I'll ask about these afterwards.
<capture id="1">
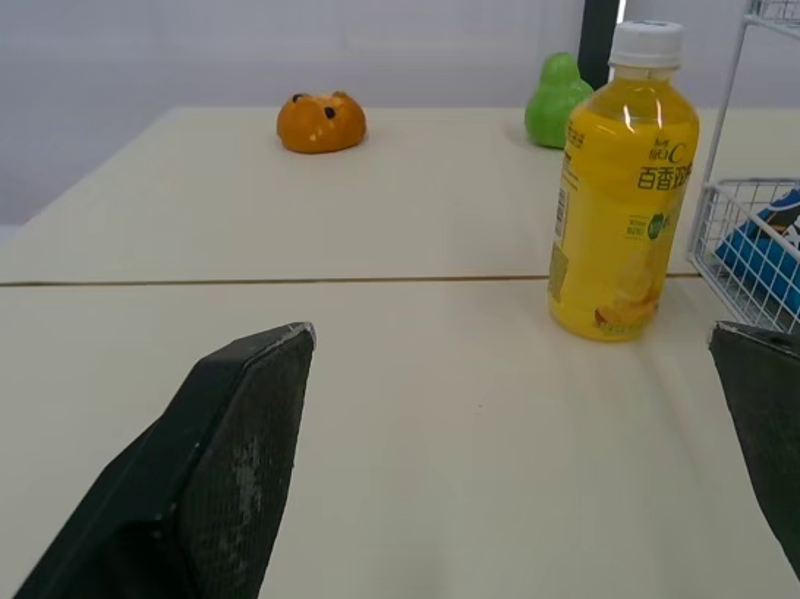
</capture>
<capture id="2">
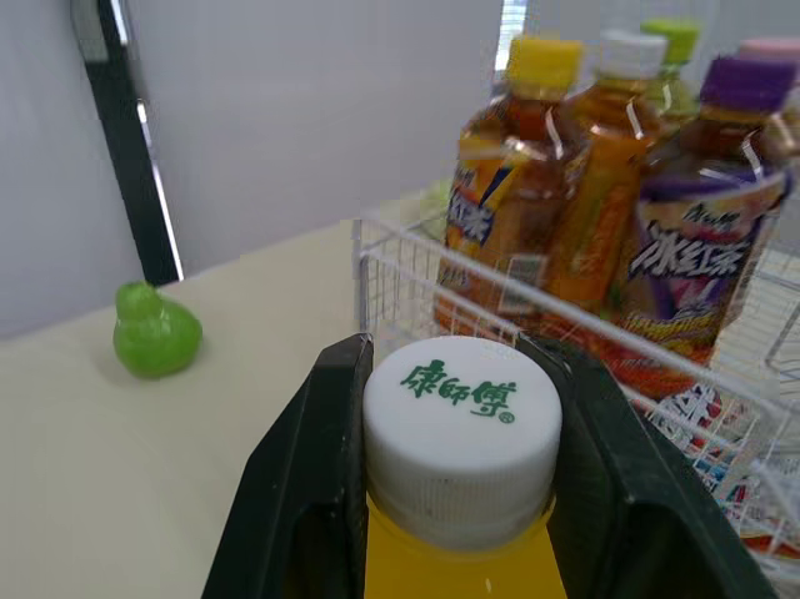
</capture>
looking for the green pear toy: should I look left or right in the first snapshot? right
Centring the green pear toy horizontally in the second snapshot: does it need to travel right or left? right
